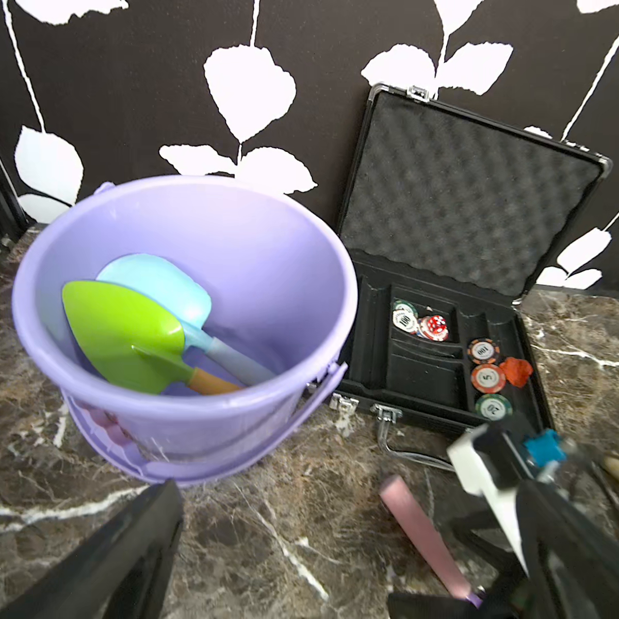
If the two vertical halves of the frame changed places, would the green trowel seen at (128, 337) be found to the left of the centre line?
No.
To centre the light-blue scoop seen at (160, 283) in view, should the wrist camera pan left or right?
Left.
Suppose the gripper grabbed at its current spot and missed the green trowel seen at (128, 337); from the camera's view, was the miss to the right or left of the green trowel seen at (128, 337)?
Right.
